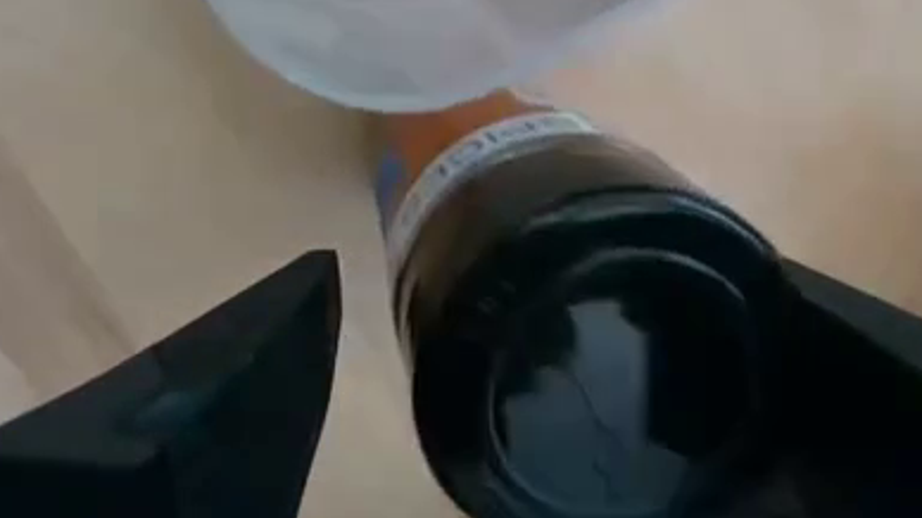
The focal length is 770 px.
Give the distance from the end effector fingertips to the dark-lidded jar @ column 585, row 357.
0.030 metres

